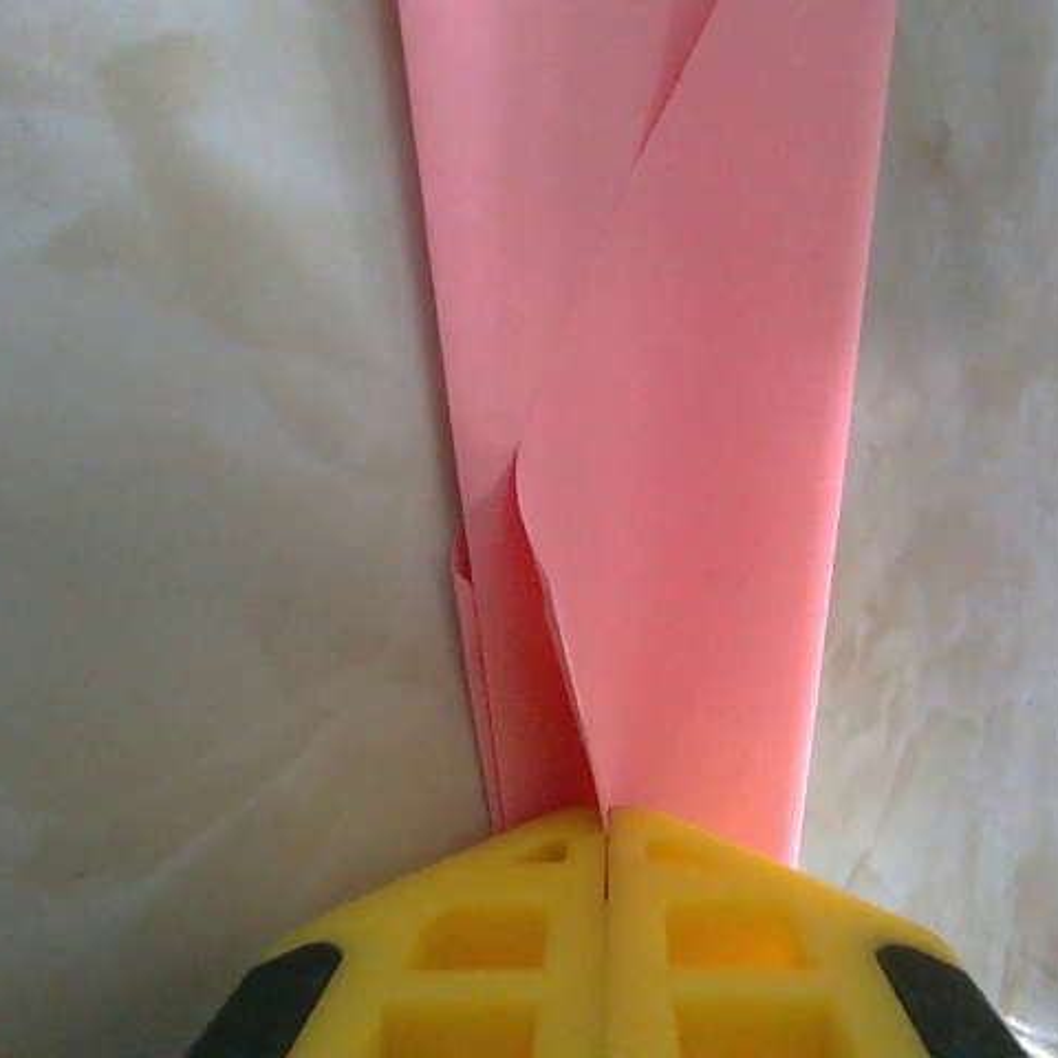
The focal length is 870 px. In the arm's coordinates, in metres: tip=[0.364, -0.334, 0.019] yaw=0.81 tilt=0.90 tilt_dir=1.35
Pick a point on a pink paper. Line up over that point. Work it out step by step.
Pink paper: at (649, 170)
Where the gripper would land: (571, 839)
Error right in the image ≈ 0.007 m
Error up in the image ≈ 0.076 m
Image right, in the arm's axes = (cos(yaw), sin(yaw)) = (cos(0.81), sin(0.81)) = (0.689, 0.724)
Image up, in the arm's axes = (-sin(yaw), cos(yaw)) = (-0.724, 0.689)
Move = error right × image right + error up × image up = 0.007 × (0.689, 0.724) + 0.076 × (-0.724, 0.689) = (-0.050, 0.057) m
Goal = tip + move = (0.364, -0.334) + (-0.050, 0.057) = (0.314, -0.277) m
Distance to move = √((-0.050)² + 0.057²) = 0.076 m
Lined up before the move (within 0.02 m)? 0.076 ≥ 0.02, so no
